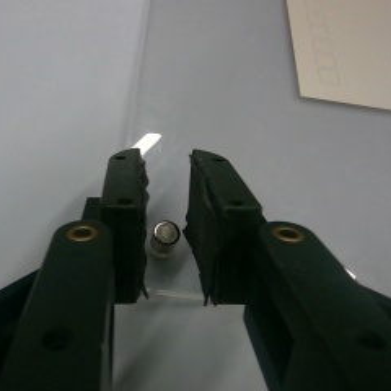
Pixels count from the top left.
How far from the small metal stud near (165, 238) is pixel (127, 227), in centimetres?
roughly 2.7 centimetres
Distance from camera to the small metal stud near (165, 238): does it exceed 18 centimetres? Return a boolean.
false
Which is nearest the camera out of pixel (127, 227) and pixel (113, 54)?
pixel (127, 227)
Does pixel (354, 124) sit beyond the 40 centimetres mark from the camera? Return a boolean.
false
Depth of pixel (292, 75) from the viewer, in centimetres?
roughly 16.7 centimetres
